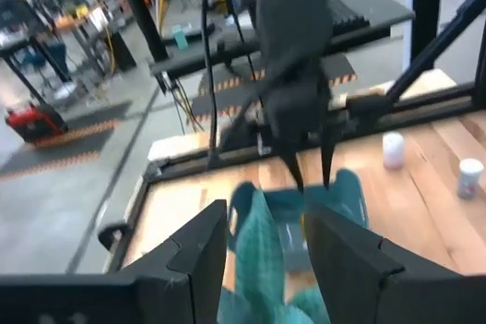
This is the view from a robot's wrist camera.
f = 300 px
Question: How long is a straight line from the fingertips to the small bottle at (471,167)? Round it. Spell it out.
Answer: Forty-three centimetres

